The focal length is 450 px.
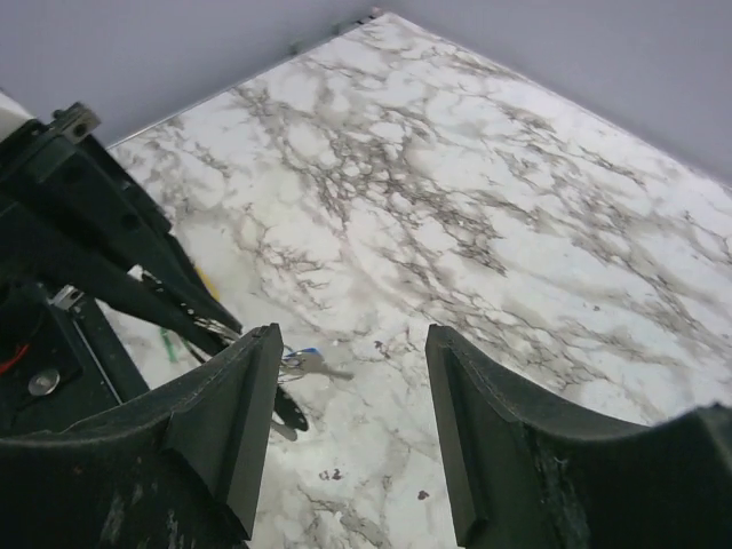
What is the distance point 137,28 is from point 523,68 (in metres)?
0.602

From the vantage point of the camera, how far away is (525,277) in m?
0.518

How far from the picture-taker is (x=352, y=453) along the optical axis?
16.44 inches

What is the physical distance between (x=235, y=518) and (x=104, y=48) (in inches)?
29.61

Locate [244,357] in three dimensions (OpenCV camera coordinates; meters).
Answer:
(-0.031, 0.020, 0.111)

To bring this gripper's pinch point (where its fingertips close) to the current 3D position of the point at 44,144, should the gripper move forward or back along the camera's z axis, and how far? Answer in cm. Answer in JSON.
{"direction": "forward", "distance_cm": 3.4}

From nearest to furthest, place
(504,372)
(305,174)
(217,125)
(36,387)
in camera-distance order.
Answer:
(504,372) → (36,387) → (305,174) → (217,125)

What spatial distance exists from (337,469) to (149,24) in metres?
0.677

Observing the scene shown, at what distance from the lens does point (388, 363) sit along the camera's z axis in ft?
1.529

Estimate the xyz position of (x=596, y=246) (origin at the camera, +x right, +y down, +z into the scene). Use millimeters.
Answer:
(274, -38, 539)

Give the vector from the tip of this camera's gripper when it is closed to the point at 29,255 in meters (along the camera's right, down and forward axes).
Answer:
(-0.138, -0.029, 0.038)

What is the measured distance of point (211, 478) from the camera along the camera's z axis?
86mm

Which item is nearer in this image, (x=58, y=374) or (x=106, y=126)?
(x=58, y=374)

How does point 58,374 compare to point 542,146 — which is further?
point 542,146

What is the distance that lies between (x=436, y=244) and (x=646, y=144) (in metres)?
0.360

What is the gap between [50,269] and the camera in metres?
0.195

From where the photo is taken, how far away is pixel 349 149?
2.135 ft

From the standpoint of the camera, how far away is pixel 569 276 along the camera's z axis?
51.7 cm

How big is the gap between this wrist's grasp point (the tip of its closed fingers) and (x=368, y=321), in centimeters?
34.6

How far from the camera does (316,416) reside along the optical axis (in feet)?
1.435

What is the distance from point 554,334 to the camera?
47.7 cm

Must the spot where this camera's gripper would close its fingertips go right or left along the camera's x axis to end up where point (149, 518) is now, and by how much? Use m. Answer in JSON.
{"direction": "left", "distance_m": 0.026}

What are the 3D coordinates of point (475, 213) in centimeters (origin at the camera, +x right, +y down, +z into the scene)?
(13.5, -8.3, 57.5)

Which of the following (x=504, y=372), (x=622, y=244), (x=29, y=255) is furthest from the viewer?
(x=622, y=244)

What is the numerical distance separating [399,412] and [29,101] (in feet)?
2.149

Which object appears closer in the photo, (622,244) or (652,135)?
(622,244)

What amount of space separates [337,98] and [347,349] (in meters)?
0.438
